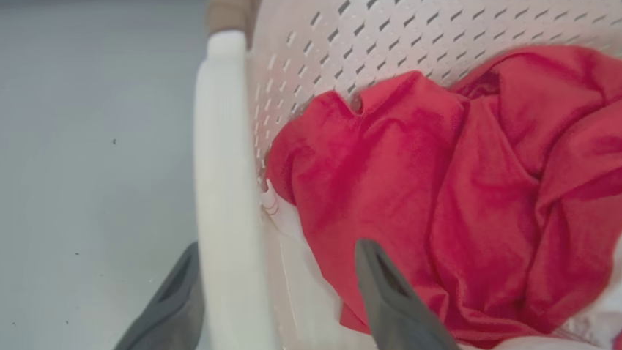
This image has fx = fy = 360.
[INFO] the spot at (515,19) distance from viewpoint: 20.8cm
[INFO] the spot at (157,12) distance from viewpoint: 24.5cm
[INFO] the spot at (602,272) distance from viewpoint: 17.0cm
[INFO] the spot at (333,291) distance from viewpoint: 21.7cm
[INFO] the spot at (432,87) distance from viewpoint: 21.8cm
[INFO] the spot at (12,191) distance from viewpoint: 20.0cm
